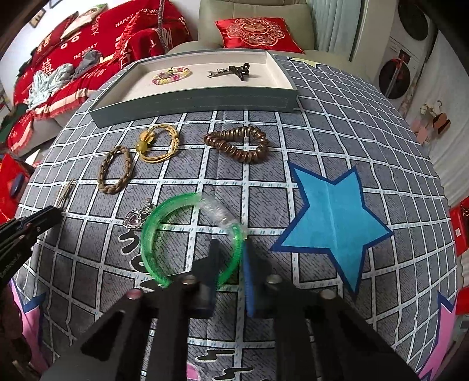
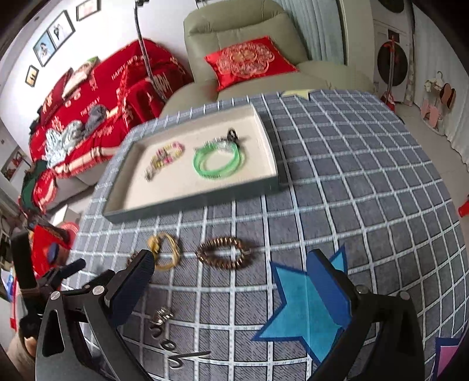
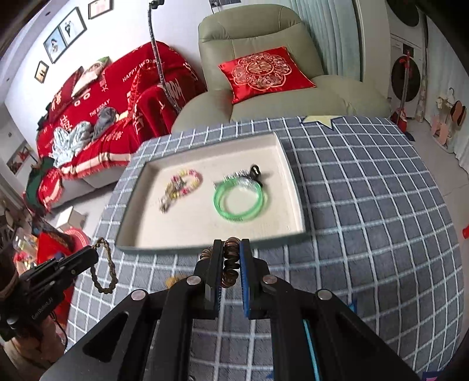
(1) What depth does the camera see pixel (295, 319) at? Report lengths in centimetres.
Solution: 4.8 centimetres.
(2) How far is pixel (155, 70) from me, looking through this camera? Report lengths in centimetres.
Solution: 85.7 centimetres.
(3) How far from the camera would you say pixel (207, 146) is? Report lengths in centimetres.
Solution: 34.7 centimetres.
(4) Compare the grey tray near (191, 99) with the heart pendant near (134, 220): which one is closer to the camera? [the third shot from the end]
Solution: The heart pendant.
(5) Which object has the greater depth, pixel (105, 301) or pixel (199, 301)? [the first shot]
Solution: Pixel (105, 301).
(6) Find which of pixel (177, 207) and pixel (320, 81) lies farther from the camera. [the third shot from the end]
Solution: Pixel (320, 81).
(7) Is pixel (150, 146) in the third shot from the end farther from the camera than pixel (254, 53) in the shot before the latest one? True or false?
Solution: False.
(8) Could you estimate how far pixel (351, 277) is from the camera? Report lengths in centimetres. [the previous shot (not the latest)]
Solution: 14.6 centimetres.
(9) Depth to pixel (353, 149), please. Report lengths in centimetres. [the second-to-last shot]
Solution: 23.6 centimetres.
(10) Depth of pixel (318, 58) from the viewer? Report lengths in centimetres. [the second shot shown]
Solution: 81.5 centimetres.
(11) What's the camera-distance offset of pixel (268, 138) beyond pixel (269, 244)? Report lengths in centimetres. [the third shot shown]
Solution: 11.4 centimetres.
